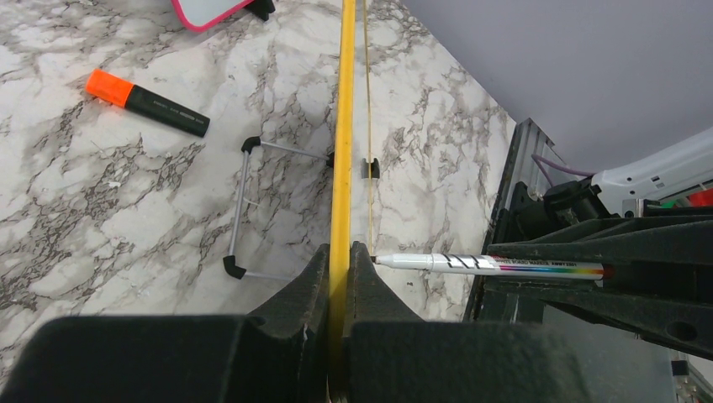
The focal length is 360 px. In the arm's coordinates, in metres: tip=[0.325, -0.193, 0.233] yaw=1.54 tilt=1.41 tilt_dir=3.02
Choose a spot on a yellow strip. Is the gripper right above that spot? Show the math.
Yellow strip: at (345, 100)
Where the gripper would land: (222, 334)
Gap right in the picture ≈ -0.016 m, after correcting for the viewing angle (in raw pixels, the point is right of the landing spot)
Gap up in the picture ≈ 0.051 m
Picture right, in the arm's axes = (cos(yaw), sin(yaw)) = (cos(1.54), sin(1.54)) = (0.031, 1.000)
Picture up, in the arm's axes = (-sin(yaw), cos(yaw)) = (-1.000, 0.031)
Move = gap right × picture right + gap up × picture up = -0.016 × (0.031, 1.000) + 0.051 × (-1.000, 0.031) = (-0.051, -0.014) m
Target = tip + move = (0.325, -0.193) + (-0.051, -0.014) = (0.274, -0.207) m
Distance to move = √((-0.051)² + (-0.014)²) = 0.053 m
Lined up (within 0.02 m)? 0.053 ≥ 0.02, so no
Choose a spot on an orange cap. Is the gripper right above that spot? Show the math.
Orange cap: at (108, 87)
Where the gripper would land: (222, 334)
Gap right in the picture ≈ -0.142 m
Gap up in the picture ≈ 0.197 m
Picture right, in the arm's axes = (cos(yaw), sin(yaw)) = (cos(1.54), sin(1.54)) = (0.031, 1.000)
Picture up, in the arm's axes = (-sin(yaw), cos(yaw)) = (-1.000, 0.031)
Move = gap right × picture right + gap up × picture up = -0.142 × (0.031, 1.000) + 0.197 × (-1.000, 0.031) = (-0.201, -0.136) m
Target = tip + move = (0.325, -0.193) + (-0.201, -0.136) = (0.124, -0.329) m
Distance to move = √((-0.201)² + (-0.136)²) = 0.243 m
Lined up (within 0.02 m)? 0.243 ≥ 0.02, so no
